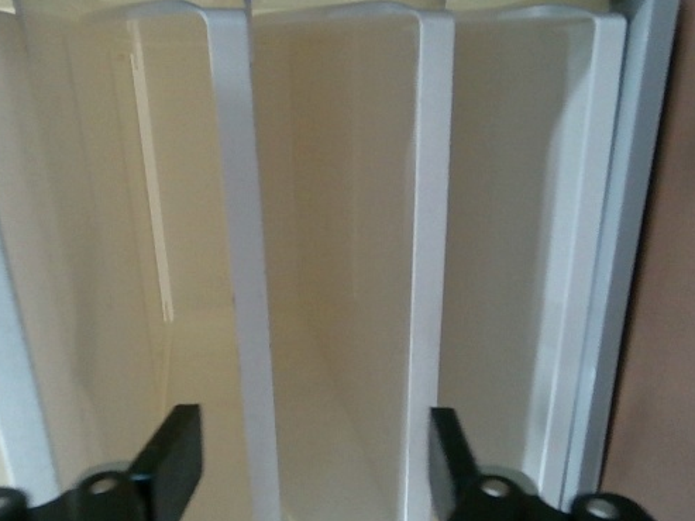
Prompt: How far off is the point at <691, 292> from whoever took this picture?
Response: The point at <691, 292> sits about 7.8 inches away.

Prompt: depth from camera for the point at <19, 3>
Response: Depth: 5.8 inches.

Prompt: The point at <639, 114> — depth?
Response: It's 7.8 inches away.

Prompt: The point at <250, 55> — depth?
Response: Close to 6.4 inches.

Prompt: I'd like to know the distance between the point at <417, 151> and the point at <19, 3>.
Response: The distance is about 5.0 inches.

